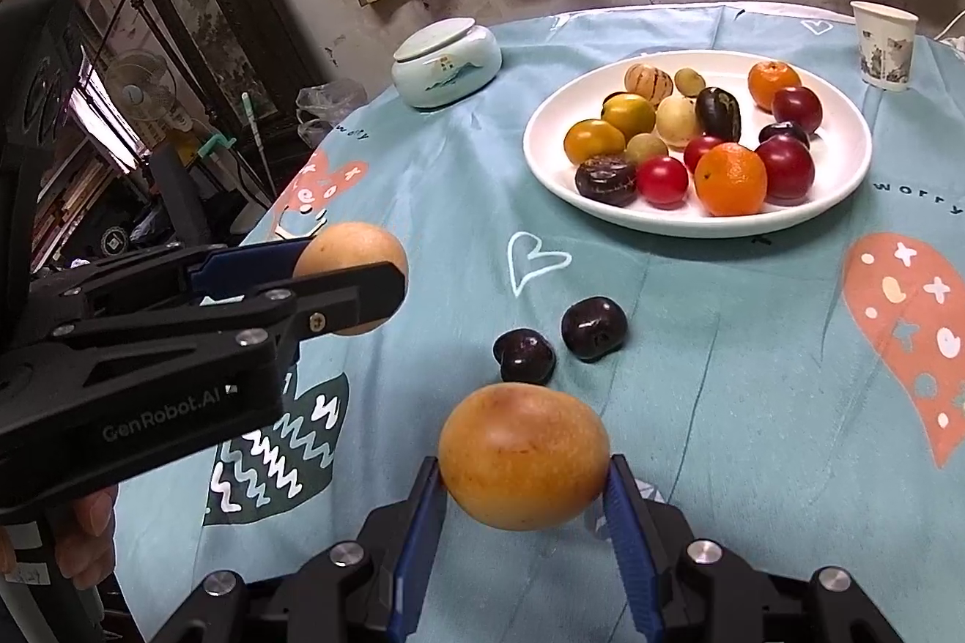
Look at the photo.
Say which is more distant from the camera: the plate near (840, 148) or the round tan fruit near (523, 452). the plate
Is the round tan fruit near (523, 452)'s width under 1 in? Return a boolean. false
